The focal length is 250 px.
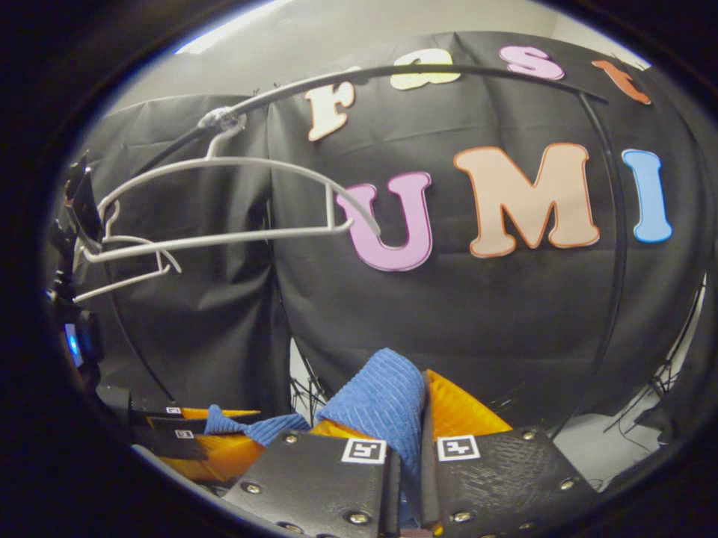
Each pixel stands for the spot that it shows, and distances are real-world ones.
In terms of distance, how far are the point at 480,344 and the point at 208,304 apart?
2.778ft

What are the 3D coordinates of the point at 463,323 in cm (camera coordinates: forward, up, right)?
(59.5, -17.4, 28.3)

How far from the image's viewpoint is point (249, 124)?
30.52 inches

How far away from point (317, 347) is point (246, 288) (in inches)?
14.54

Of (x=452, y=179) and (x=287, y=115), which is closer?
(x=452, y=179)

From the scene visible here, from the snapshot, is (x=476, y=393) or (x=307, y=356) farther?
(x=307, y=356)

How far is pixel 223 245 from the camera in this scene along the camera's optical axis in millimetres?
727

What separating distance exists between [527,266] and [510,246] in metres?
0.07

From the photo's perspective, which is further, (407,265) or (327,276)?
(327,276)

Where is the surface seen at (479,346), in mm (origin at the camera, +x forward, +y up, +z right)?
(581, -253, 334)

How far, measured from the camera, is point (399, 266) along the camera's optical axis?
659mm

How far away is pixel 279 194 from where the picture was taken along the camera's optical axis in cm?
85.1

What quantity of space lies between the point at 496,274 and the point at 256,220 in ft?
2.72

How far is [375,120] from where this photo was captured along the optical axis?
606 millimetres

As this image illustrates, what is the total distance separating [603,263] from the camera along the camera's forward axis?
35.9cm

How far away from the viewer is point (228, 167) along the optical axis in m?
0.73

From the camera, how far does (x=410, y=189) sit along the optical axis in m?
0.58
